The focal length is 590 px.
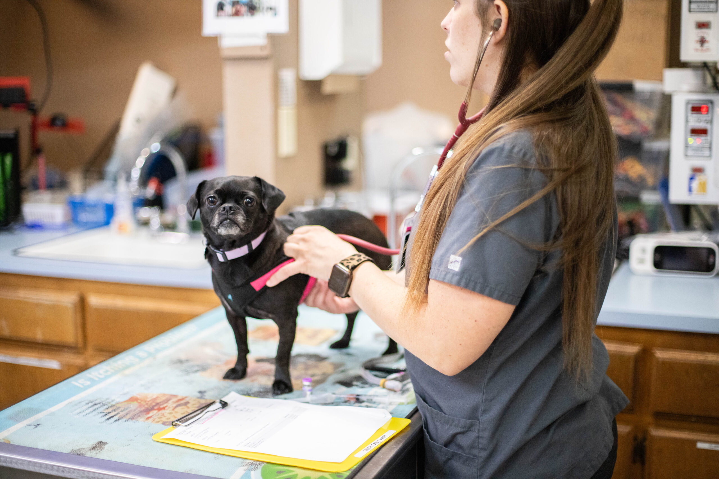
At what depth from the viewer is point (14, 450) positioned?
0.97 metres

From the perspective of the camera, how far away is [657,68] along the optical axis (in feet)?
7.38

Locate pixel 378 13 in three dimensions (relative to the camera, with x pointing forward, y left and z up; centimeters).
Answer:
(255, -8, 97)

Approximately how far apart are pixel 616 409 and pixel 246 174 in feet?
5.13

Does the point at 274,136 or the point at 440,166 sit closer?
the point at 440,166

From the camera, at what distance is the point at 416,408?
1161mm

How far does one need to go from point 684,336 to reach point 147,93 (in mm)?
2561

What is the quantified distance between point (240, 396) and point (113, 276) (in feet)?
3.80

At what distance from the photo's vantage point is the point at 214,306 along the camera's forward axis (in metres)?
2.09

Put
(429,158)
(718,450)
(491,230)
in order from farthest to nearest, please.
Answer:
(429,158), (718,450), (491,230)

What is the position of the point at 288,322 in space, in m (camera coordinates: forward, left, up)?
(1.23, 0.15, -0.17)

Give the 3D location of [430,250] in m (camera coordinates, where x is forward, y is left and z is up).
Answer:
(0.92, -0.11, -0.02)

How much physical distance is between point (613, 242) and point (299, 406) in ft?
2.13

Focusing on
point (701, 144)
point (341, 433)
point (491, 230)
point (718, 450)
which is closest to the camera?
point (491, 230)

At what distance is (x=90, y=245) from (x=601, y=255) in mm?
2301

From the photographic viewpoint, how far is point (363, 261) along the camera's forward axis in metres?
1.04

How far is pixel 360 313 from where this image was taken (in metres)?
1.81

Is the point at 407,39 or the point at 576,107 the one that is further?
the point at 407,39

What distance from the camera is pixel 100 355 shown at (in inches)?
87.7

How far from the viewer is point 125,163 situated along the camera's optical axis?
2908 mm

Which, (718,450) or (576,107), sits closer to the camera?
(576,107)

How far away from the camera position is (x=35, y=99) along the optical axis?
11.2ft

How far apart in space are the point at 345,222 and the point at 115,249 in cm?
168
